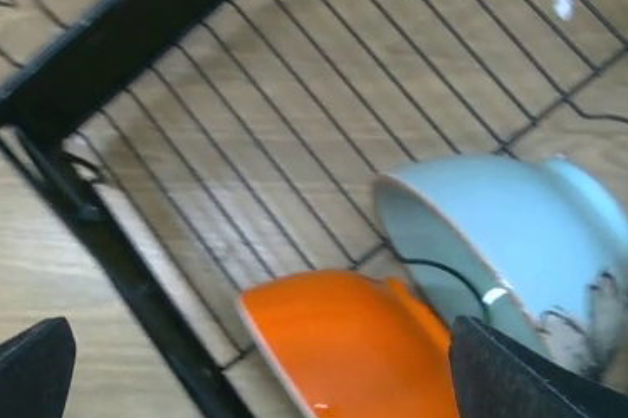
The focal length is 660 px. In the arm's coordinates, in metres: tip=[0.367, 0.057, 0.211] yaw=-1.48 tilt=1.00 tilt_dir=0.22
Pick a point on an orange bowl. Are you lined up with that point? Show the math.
Orange bowl: at (353, 344)
Going straight down, the gripper lands at: (317, 330)
Offset right in the picture ≈ 0.012 m
Offset up in the picture ≈ -0.005 m
Picture right, in the arm's axes = (cos(yaw), sin(yaw)) = (cos(-1.48), sin(-1.48)) = (0.091, -0.996)
Picture up, in the arm's axes = (-sin(yaw), cos(yaw)) = (0.996, 0.091)
Move = offset right × picture right + offset up × picture up = 0.012 × (0.091, -0.996) + (-0.005) × (0.996, 0.091) = (-0.004, -0.012) m
New position = tip + move = (0.367, 0.057) + (-0.004, -0.012) = (0.363, 0.045) m
Distance to move = √((-0.004)² + (-0.012)²) = 0.013 m
Lined up (within 0.02 m)? 0.013 < 0.02, so yes
